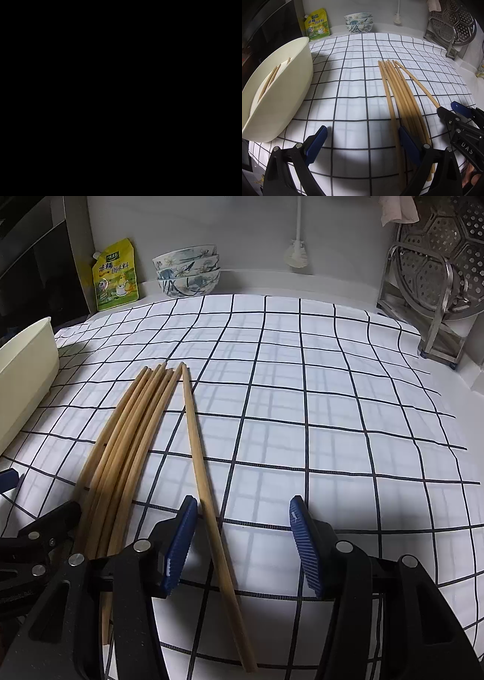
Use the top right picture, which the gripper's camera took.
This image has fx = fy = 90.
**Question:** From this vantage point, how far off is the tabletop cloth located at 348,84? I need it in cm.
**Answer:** 16.1 cm

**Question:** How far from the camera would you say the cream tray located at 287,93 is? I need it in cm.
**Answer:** 9.2 cm

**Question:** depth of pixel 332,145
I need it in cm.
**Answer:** 10.6 cm

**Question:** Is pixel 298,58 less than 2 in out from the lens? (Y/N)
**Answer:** N

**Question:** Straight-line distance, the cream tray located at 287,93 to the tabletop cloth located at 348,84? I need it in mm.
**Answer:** 102 mm

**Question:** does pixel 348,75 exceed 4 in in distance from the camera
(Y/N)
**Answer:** Y

